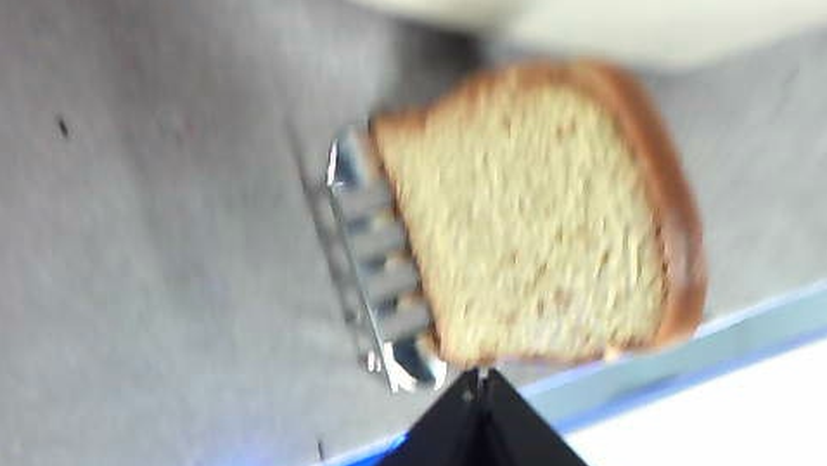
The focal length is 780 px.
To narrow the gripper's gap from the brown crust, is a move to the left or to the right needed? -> right
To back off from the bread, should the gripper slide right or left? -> left
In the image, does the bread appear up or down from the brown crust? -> down
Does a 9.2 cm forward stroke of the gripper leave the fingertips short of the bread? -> yes
